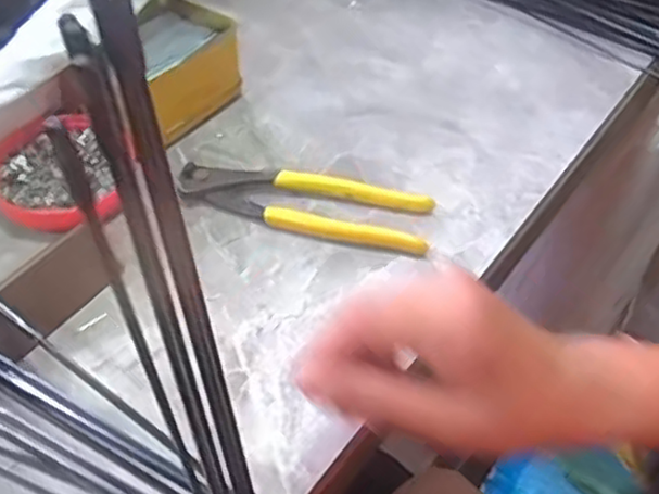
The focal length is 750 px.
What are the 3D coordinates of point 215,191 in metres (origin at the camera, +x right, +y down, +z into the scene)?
(-0.075, -0.036, 0.497)

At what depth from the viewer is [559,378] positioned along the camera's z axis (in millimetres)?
322

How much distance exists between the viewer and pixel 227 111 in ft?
1.879

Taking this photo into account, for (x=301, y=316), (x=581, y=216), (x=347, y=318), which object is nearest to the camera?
(x=347, y=318)

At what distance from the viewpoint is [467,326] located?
0.306 metres

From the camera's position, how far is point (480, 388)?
1.020 ft

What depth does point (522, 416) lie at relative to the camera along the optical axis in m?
0.320

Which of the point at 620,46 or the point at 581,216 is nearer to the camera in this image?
the point at 620,46

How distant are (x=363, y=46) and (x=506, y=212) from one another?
21.0cm

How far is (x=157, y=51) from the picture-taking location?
0.552m

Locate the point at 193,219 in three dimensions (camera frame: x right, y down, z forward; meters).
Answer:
(-0.087, -0.018, 0.487)

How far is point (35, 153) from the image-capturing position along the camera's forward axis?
50.6cm

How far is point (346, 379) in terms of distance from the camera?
31.3 cm

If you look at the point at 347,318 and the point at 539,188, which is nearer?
the point at 347,318

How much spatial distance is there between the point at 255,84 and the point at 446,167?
169 millimetres

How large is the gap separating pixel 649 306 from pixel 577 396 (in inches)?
47.94

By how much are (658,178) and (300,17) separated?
49.4cm

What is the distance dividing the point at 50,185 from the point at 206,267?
125 mm

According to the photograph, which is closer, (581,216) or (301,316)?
(301,316)

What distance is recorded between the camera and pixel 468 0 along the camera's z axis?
0.676m

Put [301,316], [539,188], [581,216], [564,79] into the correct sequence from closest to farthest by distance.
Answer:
[301,316]
[539,188]
[564,79]
[581,216]

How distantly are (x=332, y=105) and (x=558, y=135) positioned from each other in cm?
17.3

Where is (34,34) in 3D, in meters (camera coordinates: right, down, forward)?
(-0.191, -0.138, 0.489)
